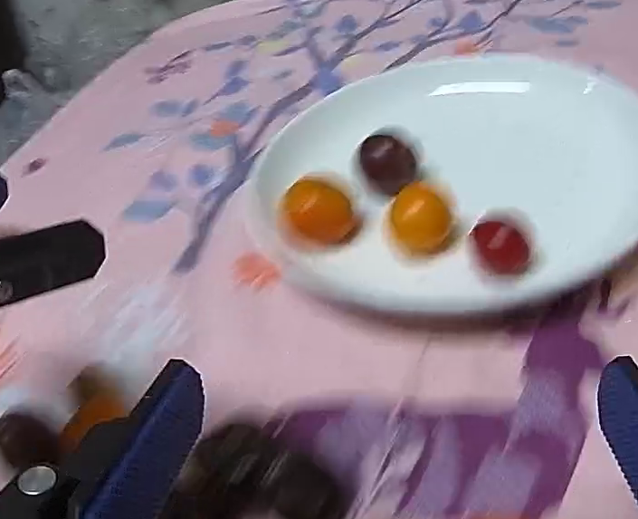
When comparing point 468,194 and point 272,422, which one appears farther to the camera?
point 468,194

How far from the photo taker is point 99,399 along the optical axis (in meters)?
0.252

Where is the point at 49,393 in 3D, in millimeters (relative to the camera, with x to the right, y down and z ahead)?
(-163, 81, 301)

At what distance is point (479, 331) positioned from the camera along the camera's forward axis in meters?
0.253

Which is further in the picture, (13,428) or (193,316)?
(193,316)

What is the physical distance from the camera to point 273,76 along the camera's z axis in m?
0.523

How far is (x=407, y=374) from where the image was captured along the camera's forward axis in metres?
0.248

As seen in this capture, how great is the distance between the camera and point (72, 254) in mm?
150

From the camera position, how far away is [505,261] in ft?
0.825

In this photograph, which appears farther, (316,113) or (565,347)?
(316,113)

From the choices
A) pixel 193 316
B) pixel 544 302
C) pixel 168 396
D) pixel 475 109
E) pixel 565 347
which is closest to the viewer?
pixel 168 396

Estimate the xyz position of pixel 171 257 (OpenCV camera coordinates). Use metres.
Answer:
(-0.098, 0.000, 0.362)

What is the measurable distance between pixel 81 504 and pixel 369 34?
1.762 ft

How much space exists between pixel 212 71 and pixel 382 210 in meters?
0.336

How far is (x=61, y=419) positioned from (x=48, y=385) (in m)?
0.031

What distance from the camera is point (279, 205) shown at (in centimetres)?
32.3

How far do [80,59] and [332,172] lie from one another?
1.056 metres

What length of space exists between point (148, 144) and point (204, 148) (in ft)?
0.228

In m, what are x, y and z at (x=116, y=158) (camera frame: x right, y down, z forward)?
(-0.190, -0.089, 0.488)

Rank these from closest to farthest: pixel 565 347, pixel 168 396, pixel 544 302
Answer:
1. pixel 168 396
2. pixel 565 347
3. pixel 544 302

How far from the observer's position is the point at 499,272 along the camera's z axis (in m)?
0.257

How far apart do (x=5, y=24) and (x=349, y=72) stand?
4.741 ft

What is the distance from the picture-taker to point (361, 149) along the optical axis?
12.96 inches
